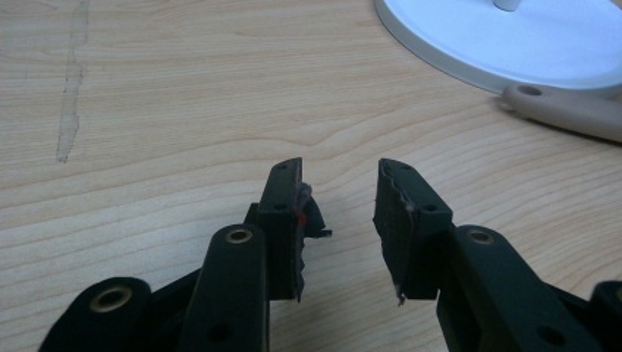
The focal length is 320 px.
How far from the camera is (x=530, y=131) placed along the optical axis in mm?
191

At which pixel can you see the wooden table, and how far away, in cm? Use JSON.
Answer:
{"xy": [162, 110], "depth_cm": 17.7}

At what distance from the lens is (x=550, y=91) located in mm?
190

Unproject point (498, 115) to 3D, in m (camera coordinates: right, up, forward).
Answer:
(0.116, 0.038, 0.197)

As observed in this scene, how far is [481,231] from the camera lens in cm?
7.4

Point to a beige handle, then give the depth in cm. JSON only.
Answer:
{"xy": [564, 112], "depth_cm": 18.3}

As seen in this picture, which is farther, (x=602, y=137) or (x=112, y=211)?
(x=602, y=137)

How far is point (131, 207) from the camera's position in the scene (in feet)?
0.467

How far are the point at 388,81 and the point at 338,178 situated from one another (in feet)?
0.282

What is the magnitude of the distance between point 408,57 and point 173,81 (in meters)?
0.156

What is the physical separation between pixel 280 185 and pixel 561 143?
18.7 centimetres

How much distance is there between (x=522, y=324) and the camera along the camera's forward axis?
0.049 metres

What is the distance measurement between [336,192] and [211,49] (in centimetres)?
13.3

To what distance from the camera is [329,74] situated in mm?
206

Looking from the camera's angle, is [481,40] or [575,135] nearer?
[575,135]

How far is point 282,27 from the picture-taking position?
232 millimetres

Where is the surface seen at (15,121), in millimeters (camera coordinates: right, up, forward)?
(-154, 29, 165)

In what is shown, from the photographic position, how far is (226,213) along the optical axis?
14.4 centimetres
